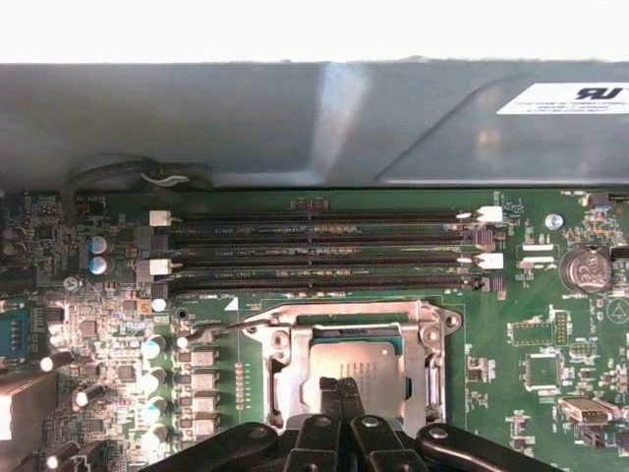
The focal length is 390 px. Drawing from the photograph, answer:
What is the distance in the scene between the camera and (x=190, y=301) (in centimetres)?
18.0

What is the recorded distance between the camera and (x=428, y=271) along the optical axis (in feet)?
0.598

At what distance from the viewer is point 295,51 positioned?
0.111 feet

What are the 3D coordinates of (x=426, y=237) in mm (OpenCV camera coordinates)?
(52, -2, 182)

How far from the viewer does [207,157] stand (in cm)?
14.2

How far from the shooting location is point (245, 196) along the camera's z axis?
181 millimetres

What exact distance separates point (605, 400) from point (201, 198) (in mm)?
218

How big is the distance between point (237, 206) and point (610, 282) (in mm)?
185

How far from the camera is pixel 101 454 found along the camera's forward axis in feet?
0.577

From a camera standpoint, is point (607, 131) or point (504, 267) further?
point (504, 267)

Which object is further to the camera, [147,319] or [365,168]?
[147,319]

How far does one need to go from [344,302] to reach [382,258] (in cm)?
2.7

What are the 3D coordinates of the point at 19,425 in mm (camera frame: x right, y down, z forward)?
(-118, 74, 154)

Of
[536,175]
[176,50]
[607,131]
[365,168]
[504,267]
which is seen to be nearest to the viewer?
[176,50]

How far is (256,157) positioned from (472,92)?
8.8cm

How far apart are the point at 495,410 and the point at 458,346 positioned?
0.036 meters

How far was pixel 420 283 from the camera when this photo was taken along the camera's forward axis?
0.182 m

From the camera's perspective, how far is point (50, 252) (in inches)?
6.99

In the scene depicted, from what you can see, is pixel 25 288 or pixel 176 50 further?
pixel 25 288

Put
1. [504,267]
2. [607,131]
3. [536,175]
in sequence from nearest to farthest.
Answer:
[607,131], [536,175], [504,267]

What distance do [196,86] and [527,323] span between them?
181 millimetres

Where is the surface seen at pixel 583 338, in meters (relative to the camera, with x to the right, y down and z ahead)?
(0.131, 0.048, 0.188)

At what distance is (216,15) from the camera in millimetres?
33
